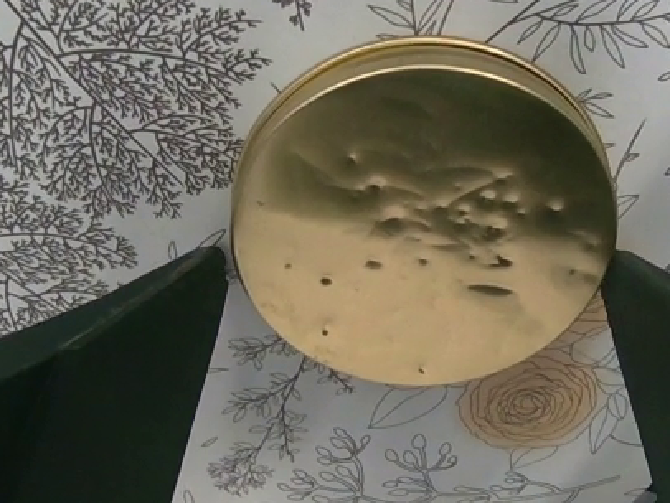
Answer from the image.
To fit around the round gold lid, the fingers should spread 0.079 m.
